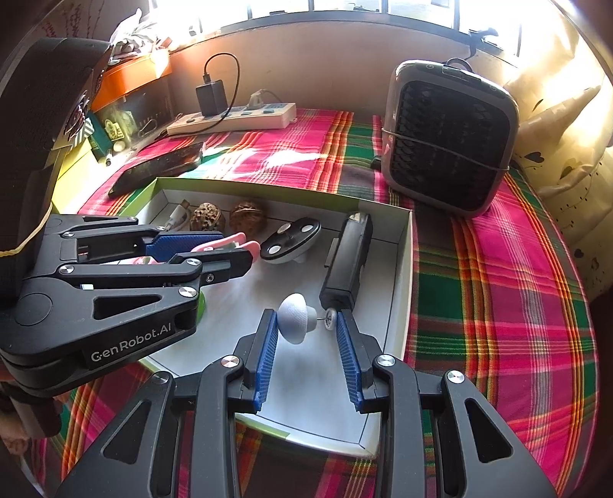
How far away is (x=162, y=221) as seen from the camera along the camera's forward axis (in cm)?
20.5

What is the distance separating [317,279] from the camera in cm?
15.7

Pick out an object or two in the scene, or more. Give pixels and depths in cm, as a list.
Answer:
- black charger [211, 98]: 32.4 cm
- phone [157, 167]: 26.9 cm
- pink clip [234, 241]: 15.4 cm
- pale grey mushroom-shaped knob [293, 317]: 10.8 cm

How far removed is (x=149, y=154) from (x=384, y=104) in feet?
1.504

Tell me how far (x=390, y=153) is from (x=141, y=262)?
230mm

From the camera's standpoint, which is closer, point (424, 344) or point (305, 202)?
point (424, 344)

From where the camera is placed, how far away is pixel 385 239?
0.171 metres

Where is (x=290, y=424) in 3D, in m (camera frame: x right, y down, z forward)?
(-0.007, 0.088, 0.102)

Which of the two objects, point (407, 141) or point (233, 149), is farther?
point (233, 149)

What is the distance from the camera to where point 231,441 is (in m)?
0.047

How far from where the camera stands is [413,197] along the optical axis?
0.661ft

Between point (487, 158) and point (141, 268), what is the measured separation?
0.758 ft

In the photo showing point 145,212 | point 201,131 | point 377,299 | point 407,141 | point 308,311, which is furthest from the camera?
point 201,131

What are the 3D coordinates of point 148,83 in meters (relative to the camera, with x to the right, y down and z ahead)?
(-0.366, -0.405, 0.343)

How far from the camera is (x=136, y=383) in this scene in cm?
11.3

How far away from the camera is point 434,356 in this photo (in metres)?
0.119

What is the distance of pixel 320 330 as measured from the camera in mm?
135
